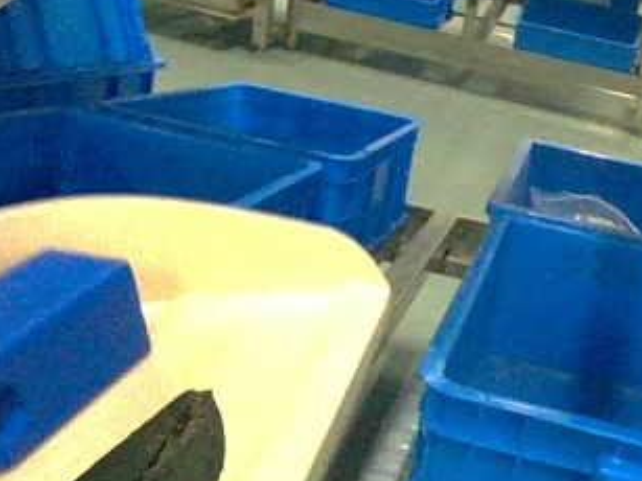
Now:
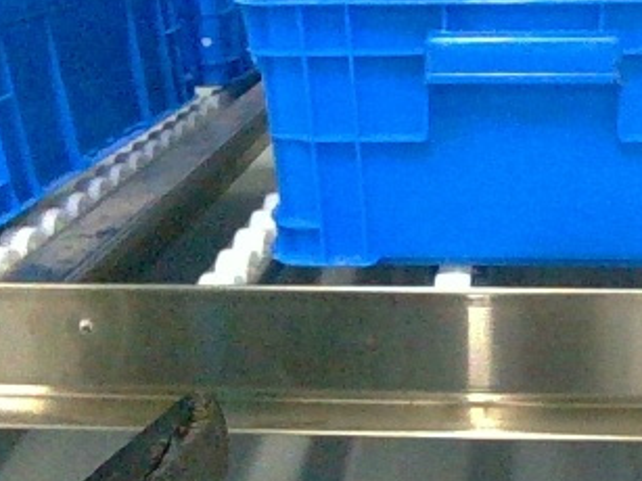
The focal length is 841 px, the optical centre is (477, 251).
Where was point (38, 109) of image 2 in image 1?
hidden
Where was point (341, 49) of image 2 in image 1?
[512, 447]
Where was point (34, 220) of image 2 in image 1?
hidden
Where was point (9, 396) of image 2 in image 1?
out of view
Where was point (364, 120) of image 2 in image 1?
out of view
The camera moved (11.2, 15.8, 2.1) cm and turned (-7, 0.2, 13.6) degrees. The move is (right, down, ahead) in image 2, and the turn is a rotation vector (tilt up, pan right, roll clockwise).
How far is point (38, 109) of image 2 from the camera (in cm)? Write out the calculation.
In image 1: hidden, so can't triangulate
Depth: about 63.4 cm
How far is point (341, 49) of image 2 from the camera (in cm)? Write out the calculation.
In image 1: (512, 447)
Lens distortion: small
Corrected for the turn = (512, 447) rotated by (7, -0.2, -13.6) degrees = (541, 329)
Parallax in y = 329 - 49 = 280 px
Pixels from centre = 329 - 251 = 78 px
Depth = (focal length * move down - pixels from centre * move ahead) / parallax = (841 * 15.8 - 78 * 2.1) / 280 = (13287.8 - 163.8) / 280 = 13124 / 280 = 46.9 cm
